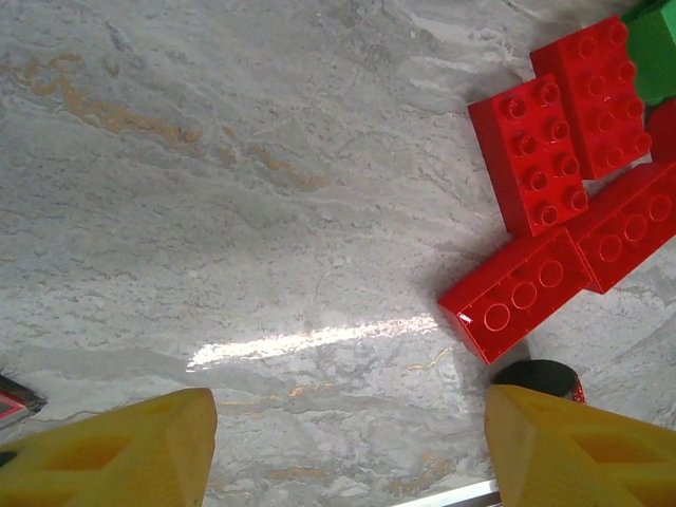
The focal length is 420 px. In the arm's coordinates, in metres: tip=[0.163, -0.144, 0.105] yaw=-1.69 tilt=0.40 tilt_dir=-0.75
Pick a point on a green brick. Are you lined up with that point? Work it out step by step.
Green brick: at (651, 20)
Where the gripper would land: (297, 307)
Gap right in the picture ≈ 0.147 m
Gap up in the picture ≈ 0.121 m
Picture right, in the arm's axes = (cos(yaw), sin(yaw)) = (cos(-1.69), sin(-1.69)) = (-0.119, -0.993)
Picture up, in the arm's axes = (-sin(yaw), cos(yaw)) = (0.993, -0.119)
Move = gap right · picture right + gap up · picture up = 0.147 · (-0.119, -0.993) + 0.121 · (0.993, -0.119) = (0.103, -0.160) m
Target = tip + move = (0.163, -0.144) + (0.103, -0.160) = (0.266, -0.304) m
Distance to move = √(0.103² + (-0.160)²) = 0.190 m
Lined up (within 0.02 m)? 0.190 ≥ 0.02, so no
